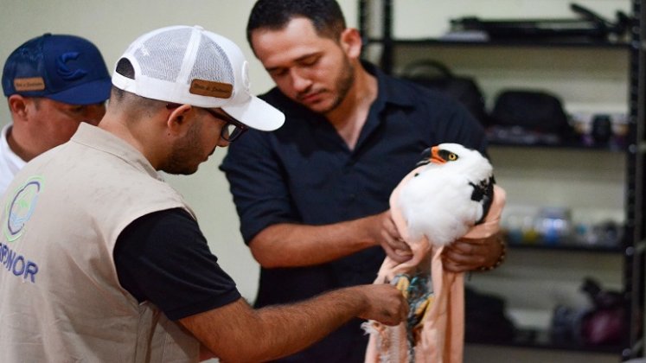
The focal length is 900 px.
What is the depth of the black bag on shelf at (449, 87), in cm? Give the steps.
Edges: (401, 71), (488, 122)
Physical size ≈ 41.2 cm
Size in pixels = √((488 - 401)² + (122 - 71)²) = 101 px
Depth = focal length · physical size / size in pixels = 900 · 41.2 / 101 = 367.1 cm
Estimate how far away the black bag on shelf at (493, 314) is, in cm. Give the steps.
Edges: (468, 286), (468, 343)
Physical size ≈ 23.3 cm
Size in pixels = 343 - 286 = 57 px
Depth = focal length · physical size / size in pixels = 900 · 23.3 / 57 = 367.9 cm
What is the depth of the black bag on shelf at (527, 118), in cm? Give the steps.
Edges: (490, 117), (575, 136)
Physical size ≈ 35.9 cm
Size in pixels = √((575 - 490)² + (136 - 117)²) = 87 px
Depth = focal length · physical size / size in pixels = 900 · 35.9 / 87 = 371.4 cm
